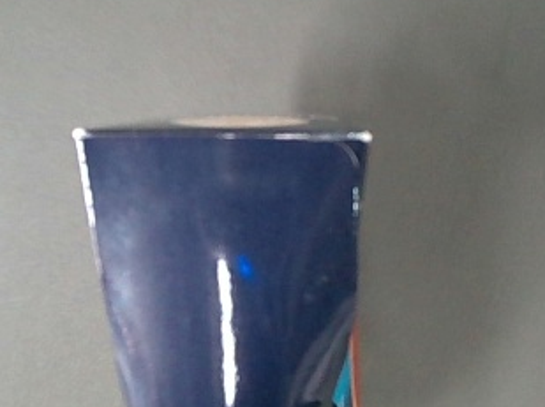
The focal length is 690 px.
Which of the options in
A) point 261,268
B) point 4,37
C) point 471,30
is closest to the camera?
point 261,268

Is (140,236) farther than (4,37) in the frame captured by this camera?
No

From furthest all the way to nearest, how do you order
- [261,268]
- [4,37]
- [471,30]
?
[4,37] > [471,30] > [261,268]

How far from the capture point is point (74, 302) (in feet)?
1.008

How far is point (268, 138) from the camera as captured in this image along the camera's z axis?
0.323 feet

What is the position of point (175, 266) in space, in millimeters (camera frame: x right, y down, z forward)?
(-14, 9, 99)

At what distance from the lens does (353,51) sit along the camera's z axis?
10.95 inches

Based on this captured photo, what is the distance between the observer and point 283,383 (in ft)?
0.332

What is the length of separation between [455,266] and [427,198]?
0.032 meters

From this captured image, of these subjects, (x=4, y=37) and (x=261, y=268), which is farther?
(x=4, y=37)

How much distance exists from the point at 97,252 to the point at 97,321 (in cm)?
21.2

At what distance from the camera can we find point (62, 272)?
1.003 ft

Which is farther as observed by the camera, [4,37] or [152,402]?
[4,37]

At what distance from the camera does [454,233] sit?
0.929ft

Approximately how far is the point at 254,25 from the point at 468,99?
0.303 ft

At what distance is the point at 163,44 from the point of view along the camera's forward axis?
0.287m

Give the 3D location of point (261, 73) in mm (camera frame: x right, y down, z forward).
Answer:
(-4, -54, 284)

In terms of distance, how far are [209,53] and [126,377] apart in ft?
0.656

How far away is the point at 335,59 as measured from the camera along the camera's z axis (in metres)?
0.279

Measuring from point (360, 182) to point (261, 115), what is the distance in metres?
0.186

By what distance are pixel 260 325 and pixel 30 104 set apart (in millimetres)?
230

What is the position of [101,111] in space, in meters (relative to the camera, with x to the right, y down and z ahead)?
(-0.072, -0.039, 0.294)

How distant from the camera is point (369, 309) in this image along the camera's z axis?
292mm
